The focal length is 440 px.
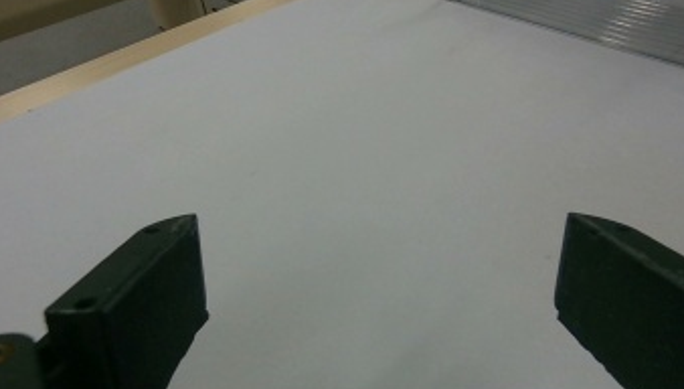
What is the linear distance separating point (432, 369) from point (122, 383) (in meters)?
0.140

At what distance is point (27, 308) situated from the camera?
21.2 centimetres

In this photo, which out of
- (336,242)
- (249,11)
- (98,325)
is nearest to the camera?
(98,325)

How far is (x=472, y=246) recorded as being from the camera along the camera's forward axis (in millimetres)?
224

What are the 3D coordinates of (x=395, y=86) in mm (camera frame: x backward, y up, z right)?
(-338, 83, 41)

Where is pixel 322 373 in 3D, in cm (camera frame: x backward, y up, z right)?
(-18.2, -7.5, -0.8)

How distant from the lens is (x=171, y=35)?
1.540 ft

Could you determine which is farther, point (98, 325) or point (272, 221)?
point (272, 221)

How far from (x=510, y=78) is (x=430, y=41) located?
85 mm

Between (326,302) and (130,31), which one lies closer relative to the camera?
(326,302)

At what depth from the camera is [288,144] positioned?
293mm

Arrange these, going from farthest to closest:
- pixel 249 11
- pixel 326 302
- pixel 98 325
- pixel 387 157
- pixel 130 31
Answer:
pixel 130 31 > pixel 249 11 > pixel 387 157 > pixel 326 302 > pixel 98 325

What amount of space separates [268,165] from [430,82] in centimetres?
14.5

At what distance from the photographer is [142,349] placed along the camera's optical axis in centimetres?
7.2

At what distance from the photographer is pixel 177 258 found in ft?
0.273

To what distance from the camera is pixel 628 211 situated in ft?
0.768

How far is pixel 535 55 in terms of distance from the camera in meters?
0.359

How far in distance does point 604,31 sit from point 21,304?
45.3cm

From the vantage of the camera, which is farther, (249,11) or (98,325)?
(249,11)

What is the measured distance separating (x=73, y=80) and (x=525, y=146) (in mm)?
395

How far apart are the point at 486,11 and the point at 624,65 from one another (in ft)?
0.449

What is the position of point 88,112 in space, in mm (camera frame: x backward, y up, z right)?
(-338, 63, -194)

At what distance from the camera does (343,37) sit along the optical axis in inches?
15.76
